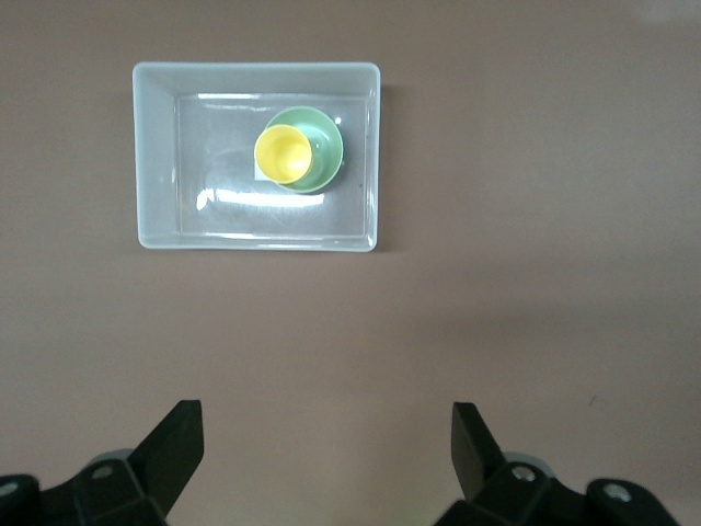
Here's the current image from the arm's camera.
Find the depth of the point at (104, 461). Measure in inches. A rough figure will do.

Close to 4 in.

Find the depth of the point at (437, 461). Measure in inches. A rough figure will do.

Close to 27 in.

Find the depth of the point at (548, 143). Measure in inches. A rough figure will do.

Close to 25 in.

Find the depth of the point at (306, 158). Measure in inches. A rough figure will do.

Close to 22 in.

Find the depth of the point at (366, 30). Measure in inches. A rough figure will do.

Close to 25 in.

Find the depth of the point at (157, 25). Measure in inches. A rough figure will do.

Close to 25 in.

